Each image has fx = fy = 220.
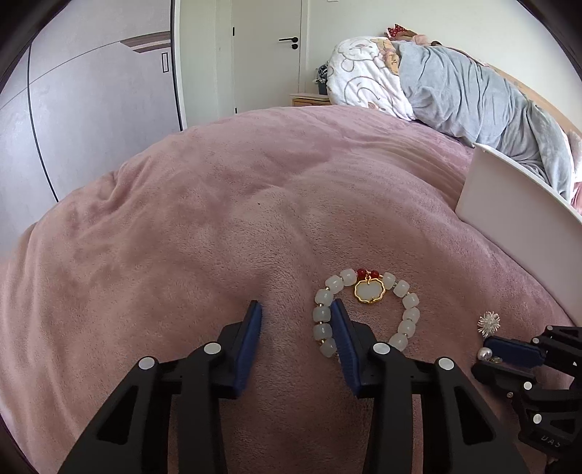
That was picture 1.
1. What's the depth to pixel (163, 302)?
10.4 centimeters
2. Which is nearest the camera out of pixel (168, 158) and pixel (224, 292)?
Pixel (224, 292)
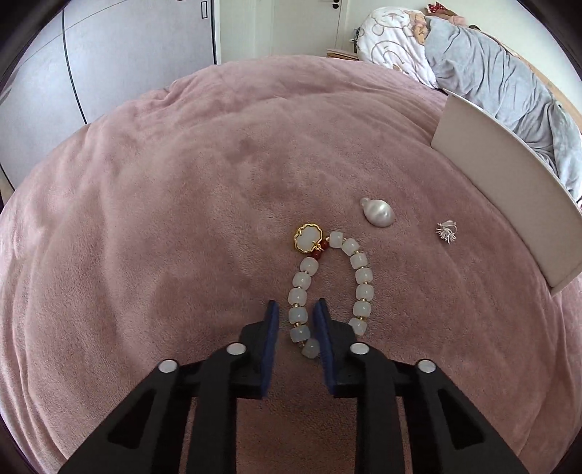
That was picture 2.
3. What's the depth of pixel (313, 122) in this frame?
20.8 centimeters
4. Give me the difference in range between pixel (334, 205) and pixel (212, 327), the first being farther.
5.0 centimeters
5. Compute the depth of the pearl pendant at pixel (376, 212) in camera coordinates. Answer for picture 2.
14.8 centimeters
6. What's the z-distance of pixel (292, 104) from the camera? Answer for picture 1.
119.2 centimeters
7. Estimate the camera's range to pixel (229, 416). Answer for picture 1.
7.3 centimeters
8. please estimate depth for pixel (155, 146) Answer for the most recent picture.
17.1 centimeters
